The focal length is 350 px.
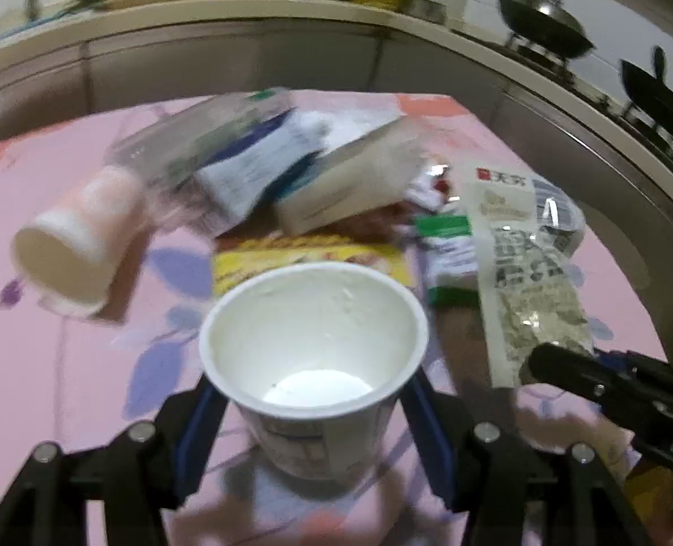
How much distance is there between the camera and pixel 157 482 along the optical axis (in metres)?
0.059

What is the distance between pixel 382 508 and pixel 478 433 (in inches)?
4.65

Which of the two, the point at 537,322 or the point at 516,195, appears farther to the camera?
the point at 516,195

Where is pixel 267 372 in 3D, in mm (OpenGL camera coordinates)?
(-26, -37, -125)

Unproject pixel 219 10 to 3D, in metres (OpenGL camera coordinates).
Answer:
(-0.210, 0.501, -0.496)

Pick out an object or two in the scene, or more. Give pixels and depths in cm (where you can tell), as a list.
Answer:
- blue-and-white carton (262, 167): 22.6 cm
- white paper cup (312, 355): 13.4 cm
- yellow box (307, 257)
- tipped pink cup (81, 247): 14.7 cm
- plastic bottle (194, 140): 22.6 cm
- kitchen counter (252, 7): 53.4 cm

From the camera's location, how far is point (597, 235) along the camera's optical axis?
52.7 cm

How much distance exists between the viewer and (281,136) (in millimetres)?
244

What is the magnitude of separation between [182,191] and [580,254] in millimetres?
410

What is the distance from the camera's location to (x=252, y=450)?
0.161 m

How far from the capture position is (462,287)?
0.252 m

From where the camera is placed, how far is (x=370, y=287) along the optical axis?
0.117 m

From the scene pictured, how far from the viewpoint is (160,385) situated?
0.555 feet

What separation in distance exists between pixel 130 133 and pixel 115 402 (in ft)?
1.011

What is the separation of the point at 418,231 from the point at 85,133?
1.299ft

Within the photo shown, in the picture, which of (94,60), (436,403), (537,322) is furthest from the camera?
(94,60)

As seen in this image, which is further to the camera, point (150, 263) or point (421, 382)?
point (150, 263)

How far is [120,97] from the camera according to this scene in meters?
0.492
